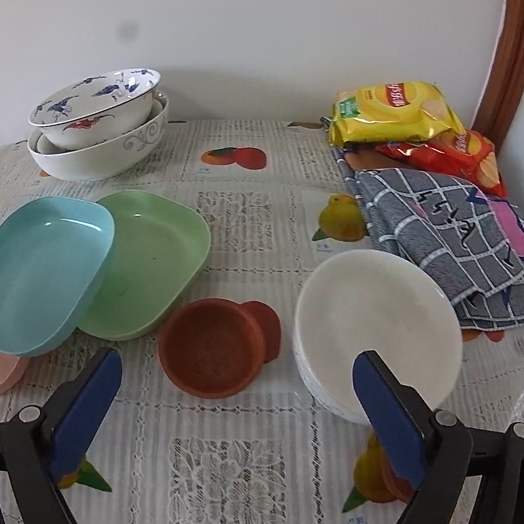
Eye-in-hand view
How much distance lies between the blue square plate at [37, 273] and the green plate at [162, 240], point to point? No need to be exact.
about 12 centimeters

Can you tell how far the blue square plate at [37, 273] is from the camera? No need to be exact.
about 23 centimeters

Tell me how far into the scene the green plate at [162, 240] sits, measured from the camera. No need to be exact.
about 29 centimeters

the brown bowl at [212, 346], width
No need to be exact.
about 7 centimeters

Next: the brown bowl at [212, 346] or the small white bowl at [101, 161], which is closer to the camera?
the brown bowl

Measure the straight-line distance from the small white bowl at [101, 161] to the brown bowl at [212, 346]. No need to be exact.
about 23 centimeters

